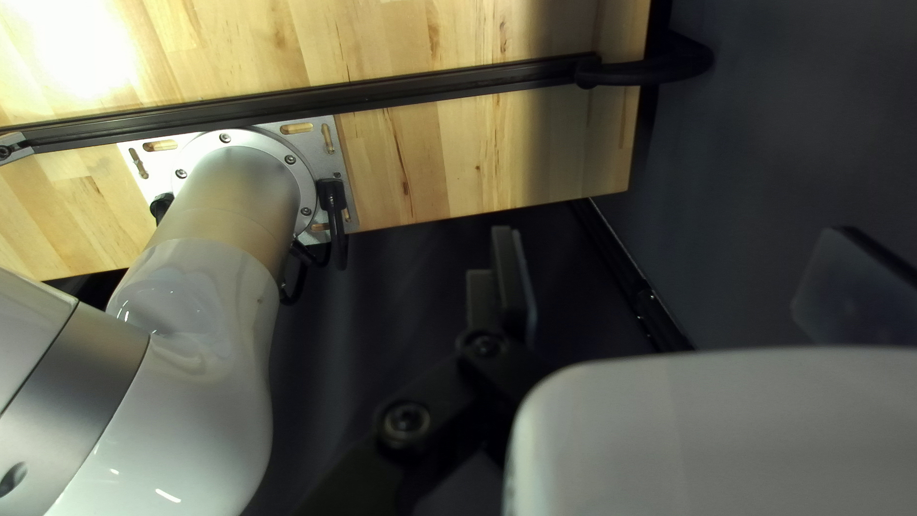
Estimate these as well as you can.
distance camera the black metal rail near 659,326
62.0cm

